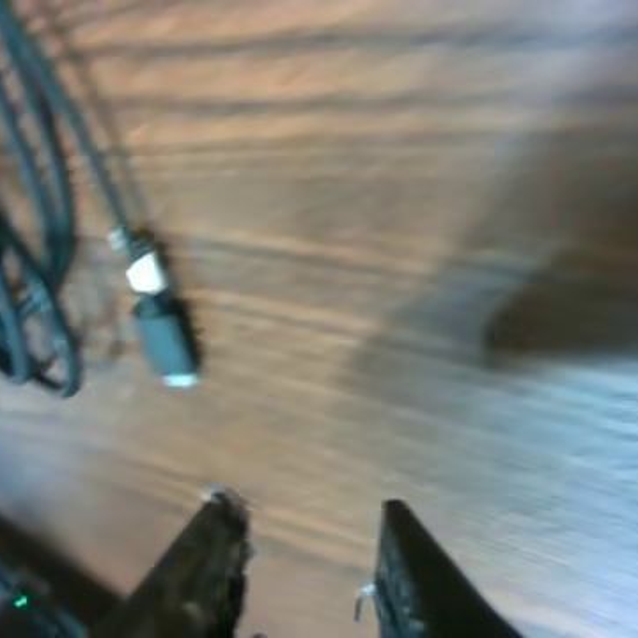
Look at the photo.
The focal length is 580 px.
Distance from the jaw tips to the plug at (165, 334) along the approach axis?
5.7 centimeters
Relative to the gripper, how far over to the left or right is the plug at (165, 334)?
3.9 centimeters left
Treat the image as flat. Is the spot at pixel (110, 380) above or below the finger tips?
above
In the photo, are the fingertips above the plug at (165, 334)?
no
